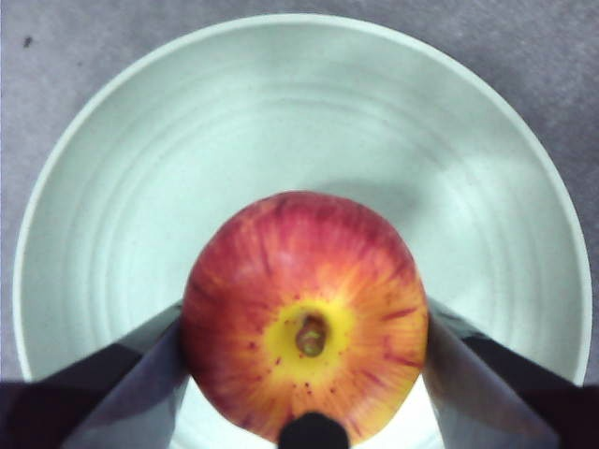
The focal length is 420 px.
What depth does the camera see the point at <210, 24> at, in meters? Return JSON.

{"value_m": 0.17}

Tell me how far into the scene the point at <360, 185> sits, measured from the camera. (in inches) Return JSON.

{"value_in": 7}

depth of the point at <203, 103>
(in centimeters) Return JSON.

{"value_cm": 17}

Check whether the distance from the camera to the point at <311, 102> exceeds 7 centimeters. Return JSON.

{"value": true}

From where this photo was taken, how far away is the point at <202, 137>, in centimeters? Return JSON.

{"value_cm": 17}

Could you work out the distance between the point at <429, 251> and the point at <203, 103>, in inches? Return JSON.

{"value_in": 4}

